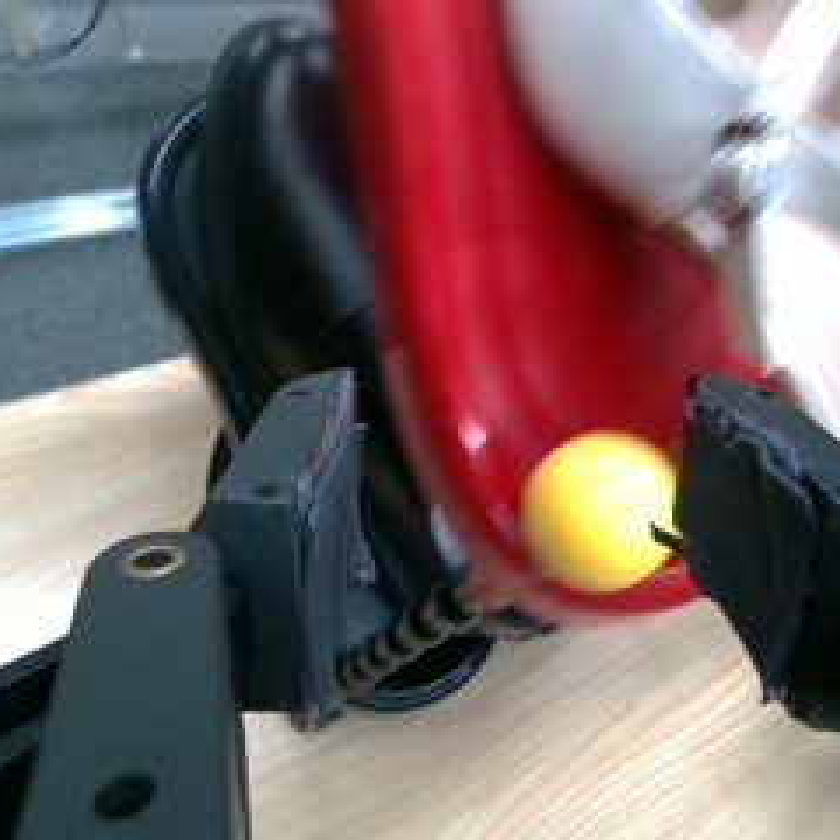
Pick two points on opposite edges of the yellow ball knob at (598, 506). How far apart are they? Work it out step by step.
Physical size ≈ 3.3 cm
Edges: (598, 432), (598, 593)
Size in pixels = 593 − 432 = 161 px
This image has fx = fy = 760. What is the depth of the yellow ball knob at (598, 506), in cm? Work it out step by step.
Depth = focal length × physical size / size in pixels = 760 × 3.3 / 161 = 15.6 cm
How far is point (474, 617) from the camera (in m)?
0.21
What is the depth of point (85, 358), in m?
1.19
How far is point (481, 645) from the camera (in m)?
0.38
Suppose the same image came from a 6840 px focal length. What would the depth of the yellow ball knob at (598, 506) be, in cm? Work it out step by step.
Depth = focal length × physical size / size in pixels = 6840 × 3.3 / 161 = 140.2 cm
